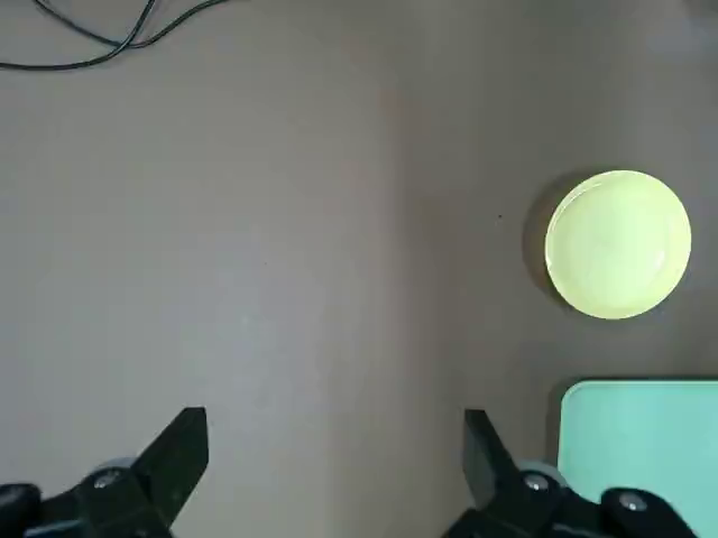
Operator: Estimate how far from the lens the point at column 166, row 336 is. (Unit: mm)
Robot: 557 millimetres
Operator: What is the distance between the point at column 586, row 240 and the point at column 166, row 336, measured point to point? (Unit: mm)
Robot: 551 millimetres
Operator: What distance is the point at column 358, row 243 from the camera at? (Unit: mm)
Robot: 550 millimetres
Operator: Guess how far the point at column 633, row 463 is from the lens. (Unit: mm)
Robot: 587 millimetres
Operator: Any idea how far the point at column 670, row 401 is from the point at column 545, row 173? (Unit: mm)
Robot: 352 millimetres
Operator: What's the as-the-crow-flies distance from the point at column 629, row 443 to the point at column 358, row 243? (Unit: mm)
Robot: 455 millimetres
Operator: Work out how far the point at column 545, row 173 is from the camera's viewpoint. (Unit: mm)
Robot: 547 millimetres
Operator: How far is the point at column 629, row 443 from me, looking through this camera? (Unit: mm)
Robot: 583 millimetres
